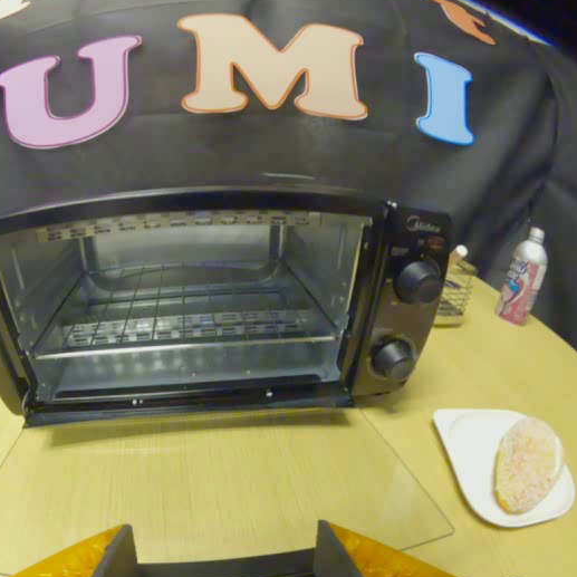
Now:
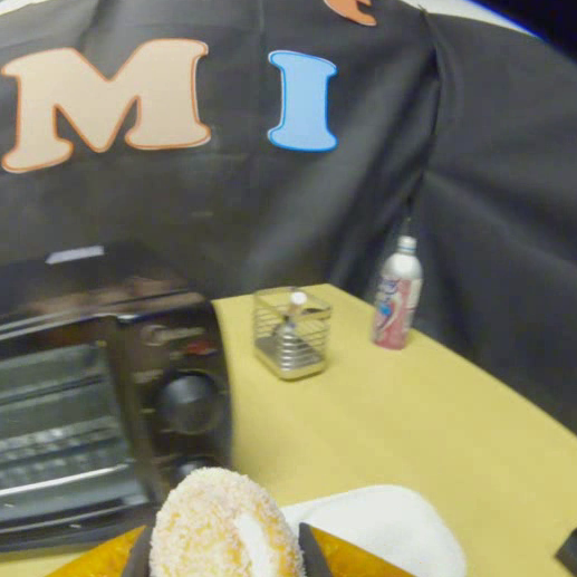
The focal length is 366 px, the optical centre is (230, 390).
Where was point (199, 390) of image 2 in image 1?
[430, 272]
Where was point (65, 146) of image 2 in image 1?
[241, 98]
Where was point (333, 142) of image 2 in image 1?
[471, 138]
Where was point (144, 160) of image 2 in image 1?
[307, 123]
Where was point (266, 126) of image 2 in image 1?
[415, 114]
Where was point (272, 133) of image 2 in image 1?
[420, 121]
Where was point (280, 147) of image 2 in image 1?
[427, 135]
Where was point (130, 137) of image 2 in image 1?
[298, 102]
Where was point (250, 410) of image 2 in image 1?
hidden
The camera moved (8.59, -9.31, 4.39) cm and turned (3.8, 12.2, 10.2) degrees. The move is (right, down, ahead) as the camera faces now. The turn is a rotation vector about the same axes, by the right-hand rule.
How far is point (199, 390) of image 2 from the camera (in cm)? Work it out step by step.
Match in image 1: (430, 272)
Lens distortion: too large to triangulate
Estimated depth ≈ 19.2 cm
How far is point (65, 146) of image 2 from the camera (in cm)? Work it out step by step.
Match in image 1: (241, 98)
Lens distortion: too large to triangulate
Estimated depth ≈ 40.8 cm
